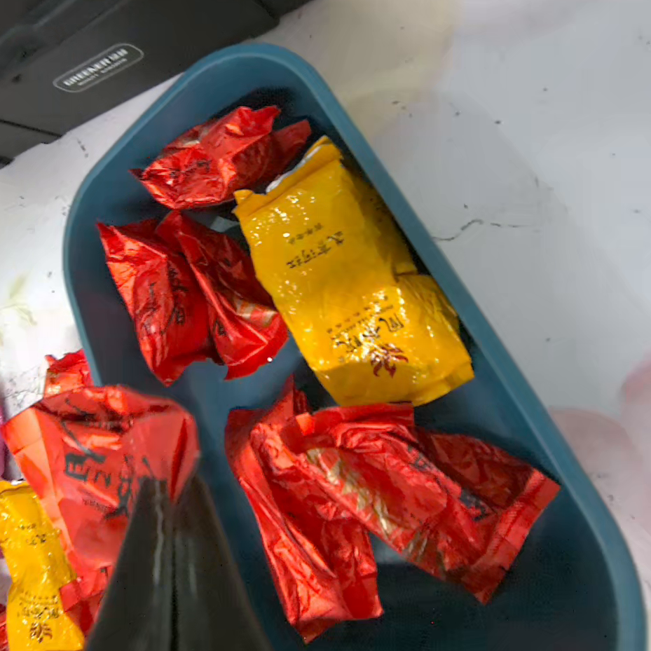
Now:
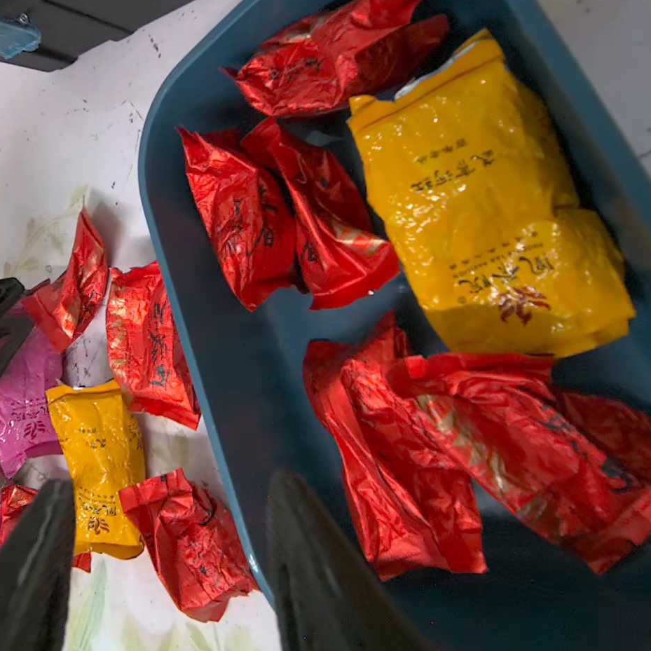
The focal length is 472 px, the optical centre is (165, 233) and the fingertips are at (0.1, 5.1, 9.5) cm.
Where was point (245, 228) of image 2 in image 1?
[158, 309]
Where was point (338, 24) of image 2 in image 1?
[217, 133]
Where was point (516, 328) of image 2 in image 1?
[385, 380]
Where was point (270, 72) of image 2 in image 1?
[169, 172]
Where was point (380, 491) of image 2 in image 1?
[293, 549]
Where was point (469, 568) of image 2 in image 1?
[370, 613]
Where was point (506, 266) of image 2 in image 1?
[370, 327]
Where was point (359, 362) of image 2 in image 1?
[265, 425]
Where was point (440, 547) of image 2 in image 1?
[345, 596]
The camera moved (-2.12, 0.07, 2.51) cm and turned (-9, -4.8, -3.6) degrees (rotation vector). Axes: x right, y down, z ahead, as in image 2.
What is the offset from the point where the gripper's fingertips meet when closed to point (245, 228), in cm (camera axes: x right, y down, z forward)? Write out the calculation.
In image 1: (158, 309)
Lens distortion: small
Corrected for the turn = (158, 309) rotated by (9, 4.8, 3.6) degrees = (195, 235)
Disparity in x = 195 - 245 = -50 px
Pixels from centre = 195 - 165 = 30 px
Depth = (focal length × move right - pixels from centre × move ahead) / disparity = (472 × (-2.12) - 30 × 2.51) / (-50) = (-1000.64 - 75.3) / (-50) = -1075.94 / (-50) = 21.5 cm
Right of the camera = (x - centre x) × depth / focal length = (245 - 165) × 21.5 / 472 = 3.6 cm
Down from the camera = (y - centre y) × depth / focal length = (228 - 233) × 21.5 / 472 = -0.2 cm
From the fingertips = (right, down, depth) - fingertips = (3.6, -0.2, 21.5) - (0.1, 5.1, 9.5) = (3.5, -5.3, 12.0) cm
Would closing now pinch that exact spot? no
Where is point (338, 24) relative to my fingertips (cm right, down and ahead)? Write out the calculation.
In image 1: (217, 133)
Lens distortion: small
Corrected for the turn = (217, 133) rotated by (9, 4.8, 3.6) degrees = (270, 55)
Disparity in x = 270 - 338 = -68 px
Pixels from centre = 270 - 165 = 105 px
Depth = (focal length × move right - pixels from centre × move ahead) / disparity = (472 × (-2.12) - 105 × 2.51) / (-68) = (-1000.64 - 263.55) / (-68) = -1264.19 / (-68) = 18.6 cm
Right of the camera ≈ 6.8 cm
Down from the camera ≈ -7.6 cm
From the fingertips = (right, down, depth) - fingertips = (6.8, -7.6, 18.6) - (0.1, 5.1, 9.5) = (6.7, -12.7, 9.1) cm
Would closing now pinch that exact spot? no
